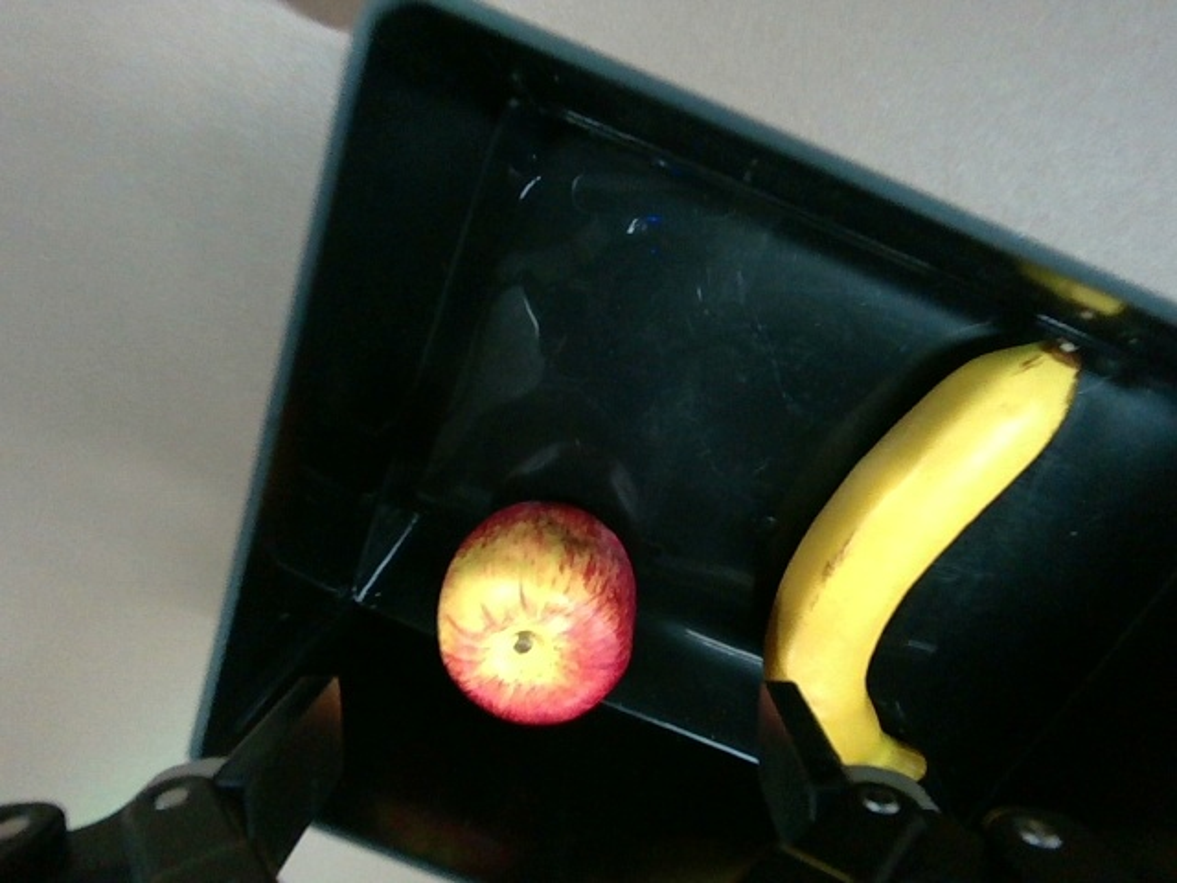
- Is the width of the apple at <537, 606> above 11 centimeters?
A) No
B) Yes
- A)
- How much distance lies between the apple at <537, 606> and the banana at <959, 449>, point to point?
A) 14 centimeters
B) 22 centimeters
- A)
- camera to the apple at <537, 606> distance pls
A) 96 centimeters
B) 23 centimeters
C) 47 centimeters
- B)
